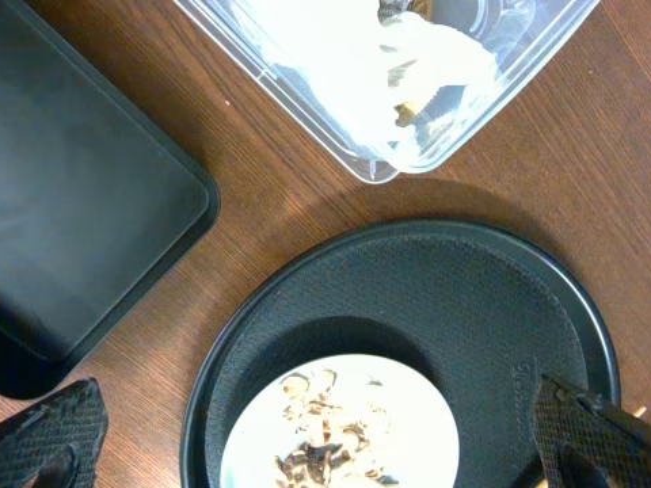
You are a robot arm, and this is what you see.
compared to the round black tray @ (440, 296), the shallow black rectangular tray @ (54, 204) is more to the left in this shot.
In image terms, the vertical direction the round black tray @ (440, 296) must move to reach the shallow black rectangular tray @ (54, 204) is up.
